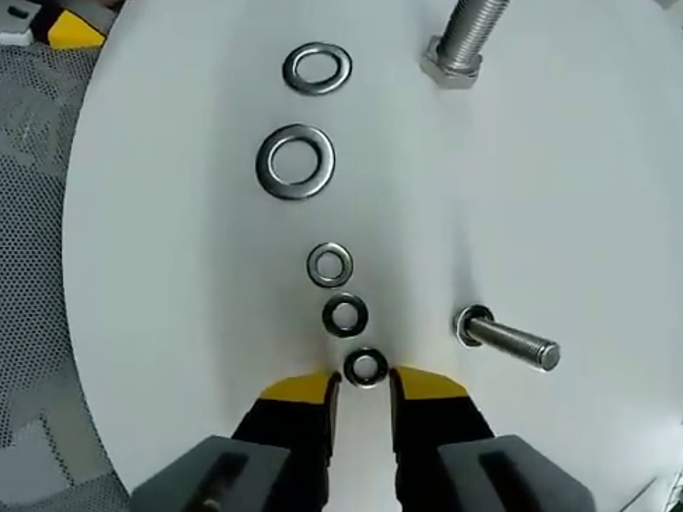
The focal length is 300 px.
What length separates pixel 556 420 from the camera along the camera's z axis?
122 mm

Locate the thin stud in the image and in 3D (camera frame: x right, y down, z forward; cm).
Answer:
(508, 340), at (5.6, 2.9, 8.6)

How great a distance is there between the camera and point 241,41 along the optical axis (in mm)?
130

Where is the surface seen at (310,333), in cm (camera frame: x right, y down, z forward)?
(-1.3, 3.3, 12.4)

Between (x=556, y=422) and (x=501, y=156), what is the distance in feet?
0.524

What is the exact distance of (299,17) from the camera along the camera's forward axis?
131mm

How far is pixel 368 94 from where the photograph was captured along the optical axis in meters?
0.128

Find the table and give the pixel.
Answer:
[613, 213]

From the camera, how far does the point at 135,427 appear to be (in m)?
0.123

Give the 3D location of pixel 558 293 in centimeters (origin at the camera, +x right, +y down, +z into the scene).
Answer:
(11.4, 2.2, 12.5)

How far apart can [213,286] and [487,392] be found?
14.0 cm

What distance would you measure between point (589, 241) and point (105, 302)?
275 millimetres

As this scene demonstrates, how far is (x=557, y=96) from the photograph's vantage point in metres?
0.129

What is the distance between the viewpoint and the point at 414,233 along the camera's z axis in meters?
0.126

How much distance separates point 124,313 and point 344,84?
165 mm

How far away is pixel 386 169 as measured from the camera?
4.99 inches
